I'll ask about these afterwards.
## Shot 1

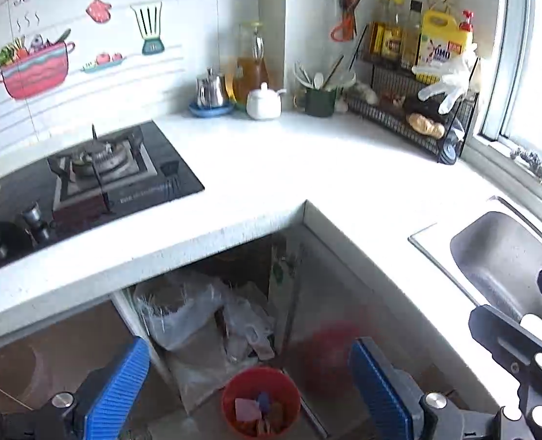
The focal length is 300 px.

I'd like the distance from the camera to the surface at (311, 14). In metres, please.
Close to 0.679 m.

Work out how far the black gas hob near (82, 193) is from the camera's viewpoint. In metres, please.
Close to 0.453 m.

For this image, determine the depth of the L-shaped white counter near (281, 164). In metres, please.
0.557 m, roughly.

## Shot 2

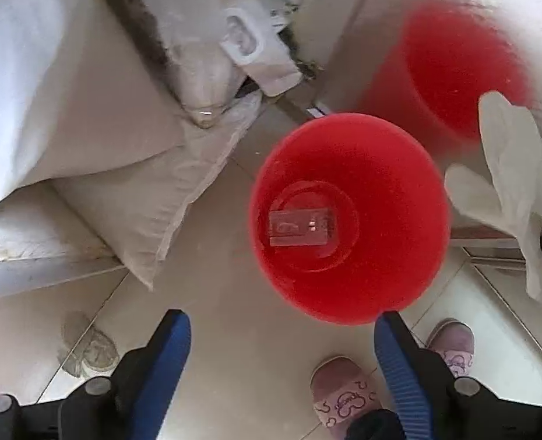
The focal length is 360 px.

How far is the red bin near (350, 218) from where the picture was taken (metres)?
Approximately 0.532 m.

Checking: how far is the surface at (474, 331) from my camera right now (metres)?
0.583 m, roughly.

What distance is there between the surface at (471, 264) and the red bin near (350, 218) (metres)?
About 0.256 m, straight-line.

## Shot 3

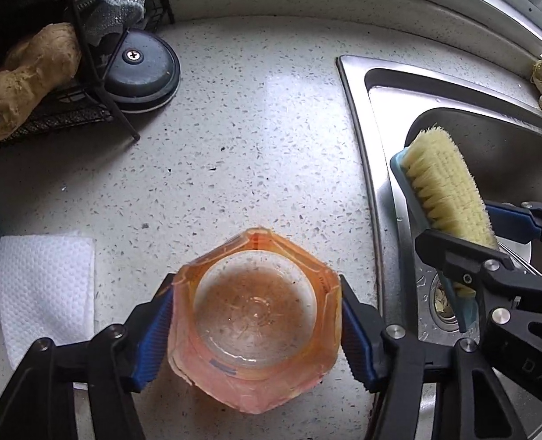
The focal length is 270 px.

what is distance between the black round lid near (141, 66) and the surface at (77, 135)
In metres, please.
They're about 0.075 m apart.

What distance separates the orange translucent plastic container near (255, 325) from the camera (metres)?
The orange translucent plastic container near (255, 325) sits about 0.098 m away.

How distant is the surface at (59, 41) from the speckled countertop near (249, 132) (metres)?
My estimate is 0.131 m.

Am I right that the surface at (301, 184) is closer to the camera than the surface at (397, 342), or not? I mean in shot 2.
no

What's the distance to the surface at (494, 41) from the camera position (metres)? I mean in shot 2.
I'd estimate 0.191 m.

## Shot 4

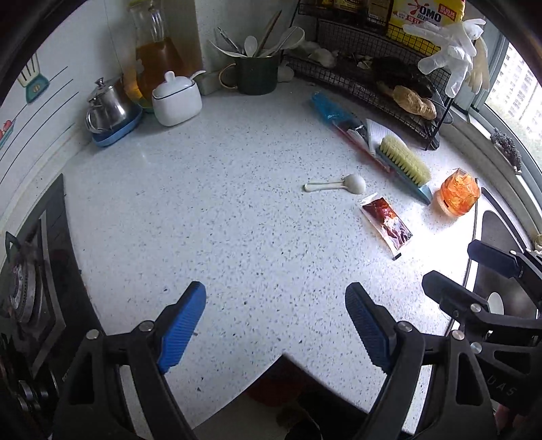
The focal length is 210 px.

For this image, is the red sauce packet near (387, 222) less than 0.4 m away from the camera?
yes

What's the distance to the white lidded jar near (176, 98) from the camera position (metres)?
The camera is 0.251 m from the white lidded jar near (176, 98).

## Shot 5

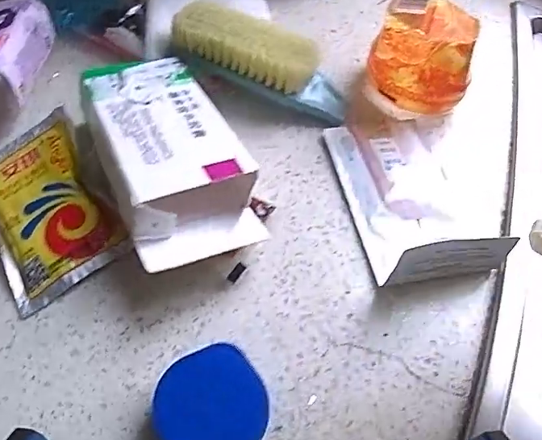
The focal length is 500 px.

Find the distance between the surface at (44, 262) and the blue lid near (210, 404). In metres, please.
About 0.106 m apart.

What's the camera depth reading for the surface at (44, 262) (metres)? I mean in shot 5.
Roughly 0.212 m.

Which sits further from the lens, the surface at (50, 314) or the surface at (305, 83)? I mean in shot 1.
The surface at (305, 83) lies farther out.

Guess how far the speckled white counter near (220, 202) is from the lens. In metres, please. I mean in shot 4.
I'd say 0.224 m.

